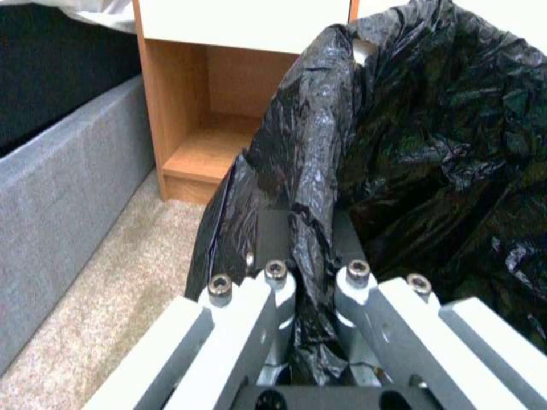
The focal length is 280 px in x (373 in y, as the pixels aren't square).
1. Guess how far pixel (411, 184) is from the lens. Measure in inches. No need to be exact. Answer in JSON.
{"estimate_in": 8}
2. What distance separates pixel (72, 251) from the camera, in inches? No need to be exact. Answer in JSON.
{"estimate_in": 18}
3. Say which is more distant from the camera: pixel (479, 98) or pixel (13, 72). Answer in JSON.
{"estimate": "pixel (13, 72)"}
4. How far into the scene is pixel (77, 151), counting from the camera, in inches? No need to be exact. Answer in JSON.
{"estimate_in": 18}
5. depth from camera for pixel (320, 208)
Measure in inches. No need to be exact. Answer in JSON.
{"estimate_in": 4}
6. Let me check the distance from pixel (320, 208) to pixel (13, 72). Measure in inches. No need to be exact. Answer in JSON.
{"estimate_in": 19}
